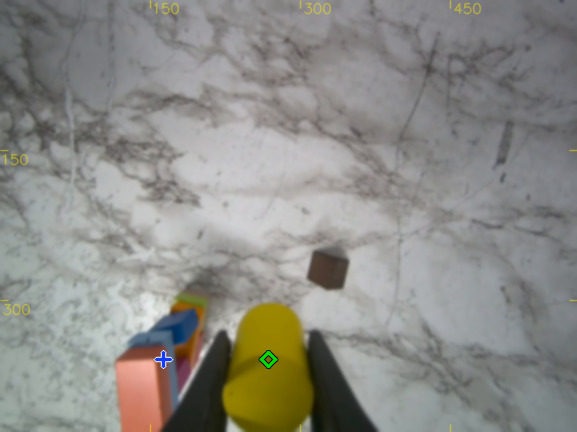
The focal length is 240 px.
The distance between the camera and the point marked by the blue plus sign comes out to 16.2 centimetres.
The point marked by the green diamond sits 7.8 centimetres from the camera.
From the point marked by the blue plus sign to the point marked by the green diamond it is 12.6 centimetres.
